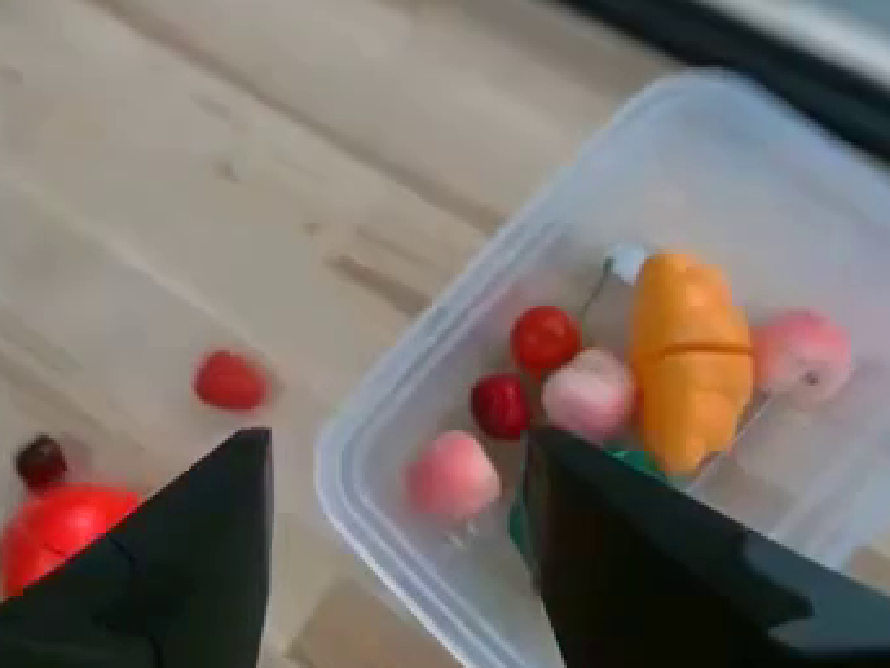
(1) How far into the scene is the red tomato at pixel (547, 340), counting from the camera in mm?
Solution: approximately 297 mm
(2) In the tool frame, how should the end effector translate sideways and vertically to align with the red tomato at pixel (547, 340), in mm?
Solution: 66 mm to the right, 57 mm down
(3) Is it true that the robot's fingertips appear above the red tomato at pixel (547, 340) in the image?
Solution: no
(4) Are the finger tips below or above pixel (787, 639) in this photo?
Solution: above
